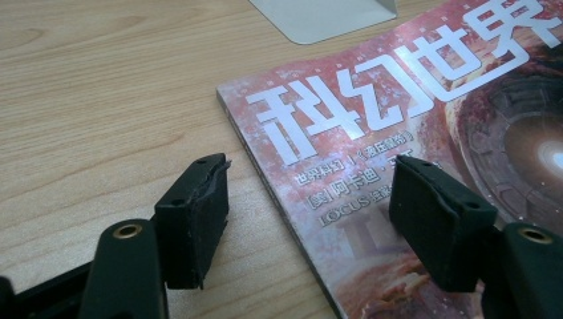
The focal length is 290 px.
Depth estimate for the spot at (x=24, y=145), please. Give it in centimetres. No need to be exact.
approx. 11 centimetres
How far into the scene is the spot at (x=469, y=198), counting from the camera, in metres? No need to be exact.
approx. 0.07 metres
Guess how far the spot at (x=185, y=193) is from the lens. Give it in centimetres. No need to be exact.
approx. 7 centimetres
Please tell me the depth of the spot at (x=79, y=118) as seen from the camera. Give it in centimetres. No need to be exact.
approx. 12 centimetres
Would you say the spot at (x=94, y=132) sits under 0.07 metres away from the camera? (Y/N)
N
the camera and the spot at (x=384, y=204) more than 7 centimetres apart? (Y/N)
Y
